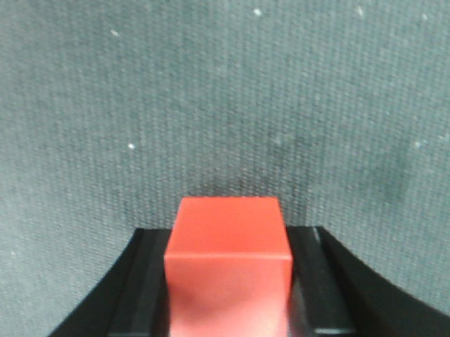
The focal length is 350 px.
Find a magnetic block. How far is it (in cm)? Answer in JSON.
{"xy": [228, 256], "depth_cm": 8.6}
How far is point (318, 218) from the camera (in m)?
0.12
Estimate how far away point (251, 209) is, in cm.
10.6
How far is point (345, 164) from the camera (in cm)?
11.6
